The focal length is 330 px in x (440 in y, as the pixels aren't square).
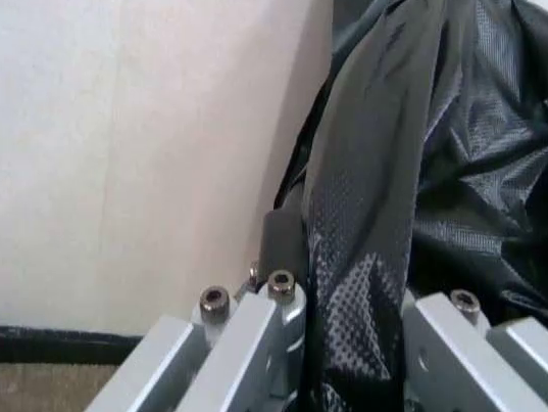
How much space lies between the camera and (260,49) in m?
0.296

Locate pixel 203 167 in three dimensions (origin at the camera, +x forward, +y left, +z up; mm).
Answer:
(344, 72, 30)

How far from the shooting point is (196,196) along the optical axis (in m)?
0.361

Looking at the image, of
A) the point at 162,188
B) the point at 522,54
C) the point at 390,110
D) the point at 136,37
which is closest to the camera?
the point at 390,110

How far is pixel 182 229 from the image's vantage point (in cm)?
38.0

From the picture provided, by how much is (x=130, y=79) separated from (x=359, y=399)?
28.0 centimetres

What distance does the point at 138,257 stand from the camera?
388mm

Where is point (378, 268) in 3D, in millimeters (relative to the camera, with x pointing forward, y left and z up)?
(86, -28, -12)

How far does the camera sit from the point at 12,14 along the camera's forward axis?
25.3 centimetres

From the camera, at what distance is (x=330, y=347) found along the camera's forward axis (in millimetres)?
85

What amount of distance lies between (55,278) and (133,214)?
0.378 feet

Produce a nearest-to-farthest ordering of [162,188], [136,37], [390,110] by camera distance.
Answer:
[390,110]
[136,37]
[162,188]

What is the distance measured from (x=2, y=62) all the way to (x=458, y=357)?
0.341m

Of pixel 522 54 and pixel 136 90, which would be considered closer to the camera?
pixel 522 54

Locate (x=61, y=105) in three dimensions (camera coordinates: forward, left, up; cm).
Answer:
(29.2, 18.4, 6.5)

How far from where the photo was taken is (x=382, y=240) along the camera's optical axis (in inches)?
3.47

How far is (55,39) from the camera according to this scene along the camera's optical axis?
10.46 inches

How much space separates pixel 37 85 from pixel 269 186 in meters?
0.222

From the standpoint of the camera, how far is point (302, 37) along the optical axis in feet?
0.976

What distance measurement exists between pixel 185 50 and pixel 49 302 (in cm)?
28.9

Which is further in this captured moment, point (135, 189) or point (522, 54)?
point (135, 189)

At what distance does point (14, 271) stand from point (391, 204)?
42.4cm

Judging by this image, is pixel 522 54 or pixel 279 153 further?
pixel 279 153
